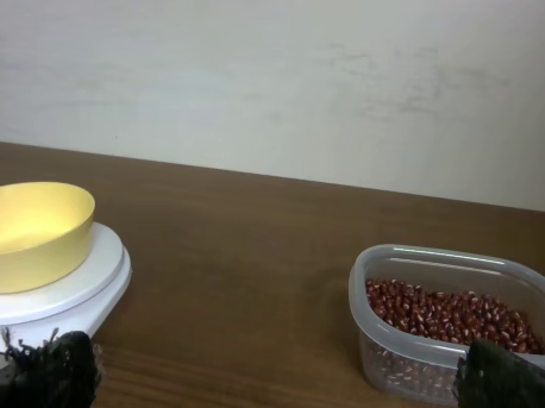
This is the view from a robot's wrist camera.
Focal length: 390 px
Is the bowl @ 6,236 leftward or rightward of the gripper?
left
Question for the scene: gripper goes 0.1 m ahead in its facing direction — is the bowl @ 6,236 still beyond it? Write 1 for yes and 0 for no.
1
